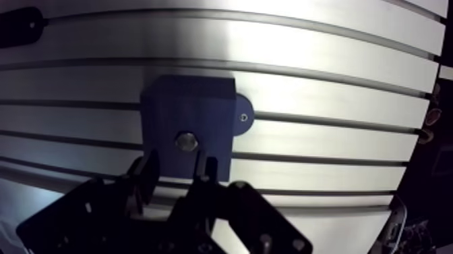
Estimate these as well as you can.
Q1. When you look at this photo, can you tell me which of the two, the small screw located at x=244, y=117 or the bolt located at x=186, y=142, is positioned farther away from the camera that took it? Tell me briefly.
A1. The small screw sits farther back.

Q2. From this photo, how wide is the bolt located at x=186, y=142? Give it in mm. Tell me briefly.
A2. Just about 18 mm.

Q3. Using depth, how far is the bolt located at x=186, y=142 from the small screw located at x=244, y=117? Give it in mm. Tell me briefly.
A3. It comes to 81 mm.

